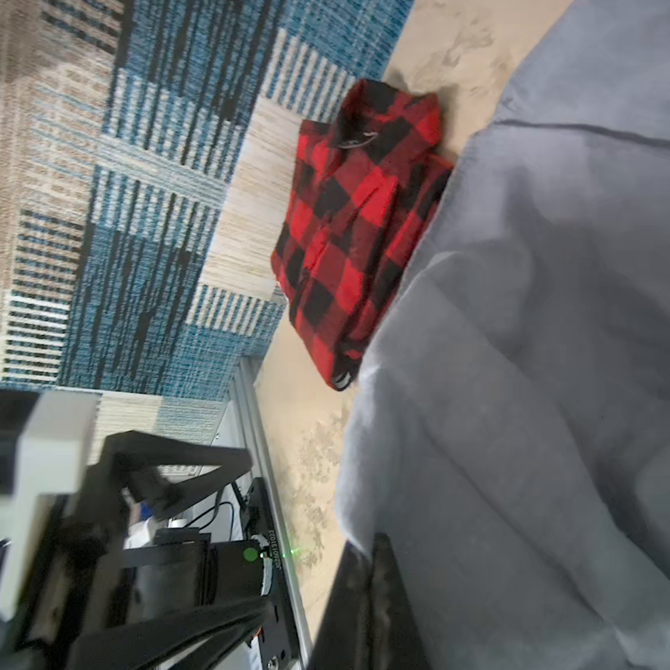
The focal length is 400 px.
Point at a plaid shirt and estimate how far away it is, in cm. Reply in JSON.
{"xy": [370, 173], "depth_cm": 33.3}
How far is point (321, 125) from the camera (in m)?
0.458
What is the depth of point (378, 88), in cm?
39.8
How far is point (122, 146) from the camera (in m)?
0.456
